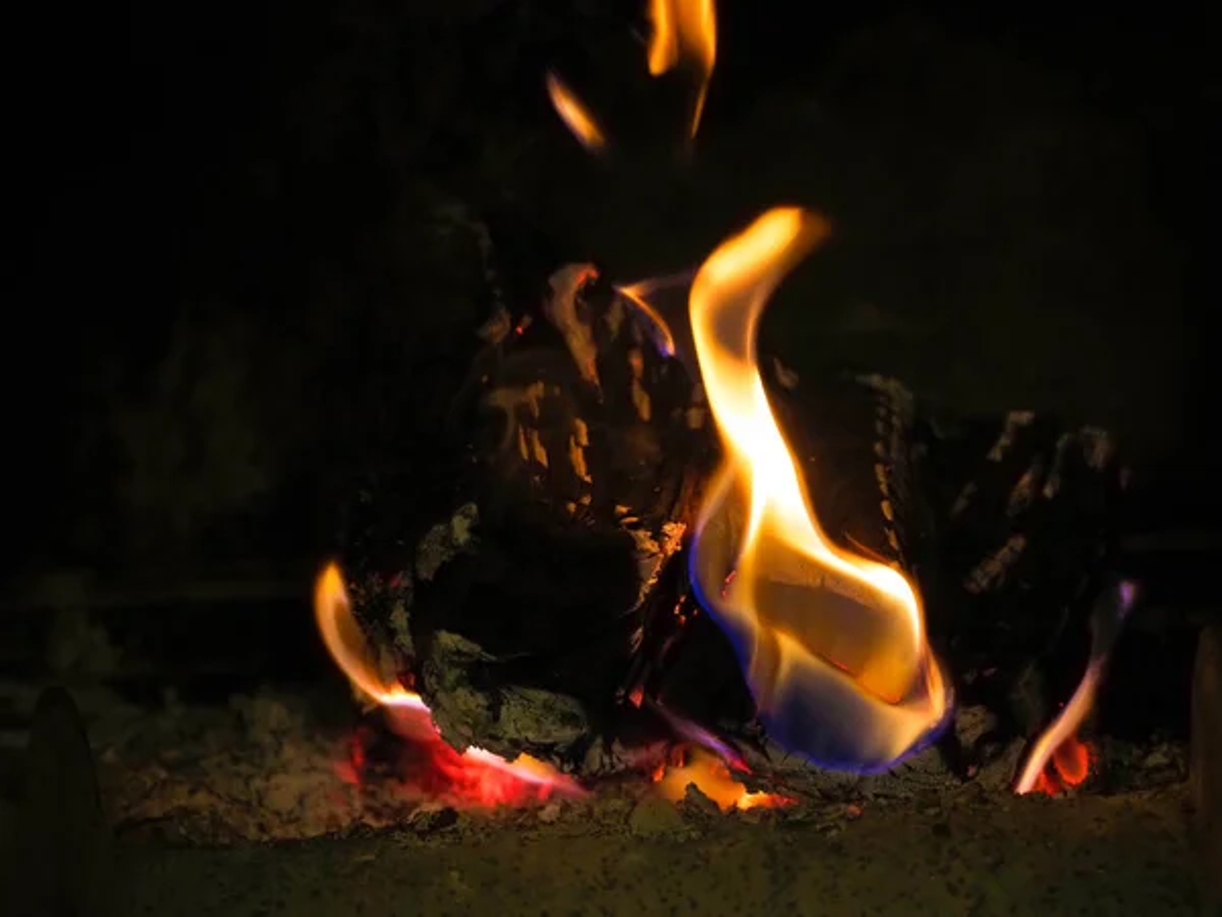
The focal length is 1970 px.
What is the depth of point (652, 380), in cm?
83.5
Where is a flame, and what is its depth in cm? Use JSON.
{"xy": [783, 555], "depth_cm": 77.4}
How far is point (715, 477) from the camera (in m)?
0.795
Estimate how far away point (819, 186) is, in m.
0.851
